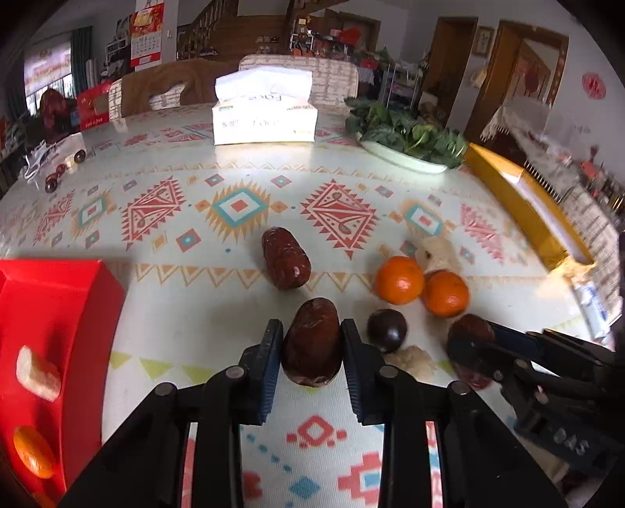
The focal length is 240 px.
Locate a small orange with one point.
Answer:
[34, 451]

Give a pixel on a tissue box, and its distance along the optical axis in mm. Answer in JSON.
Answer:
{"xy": [263, 113], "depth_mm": 259}

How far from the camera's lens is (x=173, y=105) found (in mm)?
566

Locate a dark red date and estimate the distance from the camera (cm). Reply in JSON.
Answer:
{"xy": [311, 347], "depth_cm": 9.9}

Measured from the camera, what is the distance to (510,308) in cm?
16.9

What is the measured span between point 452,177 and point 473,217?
0.362 ft

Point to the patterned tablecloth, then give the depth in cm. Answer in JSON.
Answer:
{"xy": [242, 203], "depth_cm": 20.7}

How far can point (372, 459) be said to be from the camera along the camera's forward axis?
0.093 metres

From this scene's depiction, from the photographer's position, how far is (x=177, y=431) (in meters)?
0.051

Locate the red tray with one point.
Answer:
(58, 296)

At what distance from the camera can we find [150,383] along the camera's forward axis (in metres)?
0.102

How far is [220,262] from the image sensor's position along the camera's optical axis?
163 millimetres

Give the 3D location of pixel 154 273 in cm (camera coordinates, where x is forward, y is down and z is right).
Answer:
(14.8, 0.7, -11.4)

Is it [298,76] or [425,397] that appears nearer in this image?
[425,397]

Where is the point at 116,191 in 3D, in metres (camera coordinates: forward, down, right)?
(0.204, -0.085, -0.229)

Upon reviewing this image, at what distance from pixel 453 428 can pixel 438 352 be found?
100 mm

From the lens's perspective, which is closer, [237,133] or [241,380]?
[241,380]

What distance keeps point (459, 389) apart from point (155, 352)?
0.498 ft

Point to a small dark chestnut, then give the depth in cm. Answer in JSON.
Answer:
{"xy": [386, 329], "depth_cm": 12.0}

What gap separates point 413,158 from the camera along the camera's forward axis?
0.287 m

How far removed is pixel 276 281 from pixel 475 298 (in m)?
0.166

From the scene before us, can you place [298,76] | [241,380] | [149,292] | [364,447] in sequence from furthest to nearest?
[298,76] → [149,292] → [364,447] → [241,380]

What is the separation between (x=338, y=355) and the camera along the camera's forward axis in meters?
0.103
